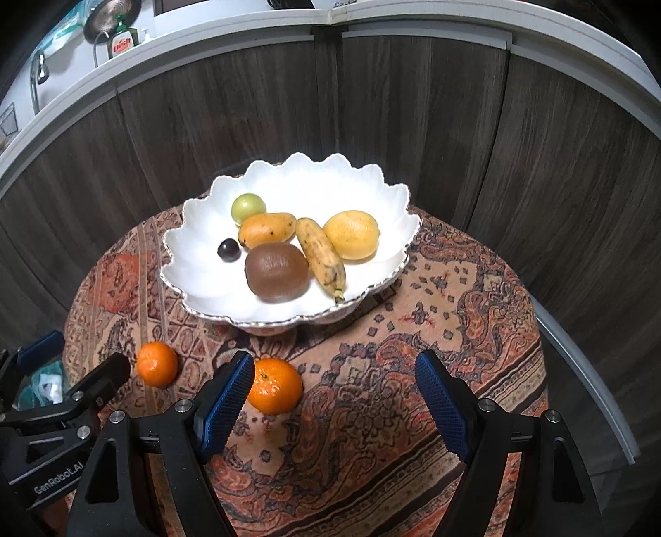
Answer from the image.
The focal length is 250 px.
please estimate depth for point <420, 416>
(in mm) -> That's 183 millimeters.
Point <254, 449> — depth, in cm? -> Its depth is about 16.9 centimeters.
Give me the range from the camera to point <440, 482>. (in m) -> It's 0.143 meters away.
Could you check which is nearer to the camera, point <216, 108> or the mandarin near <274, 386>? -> The mandarin near <274, 386>.
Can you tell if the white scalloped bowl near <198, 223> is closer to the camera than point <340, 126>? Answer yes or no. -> yes
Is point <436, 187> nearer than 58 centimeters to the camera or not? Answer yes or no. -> yes
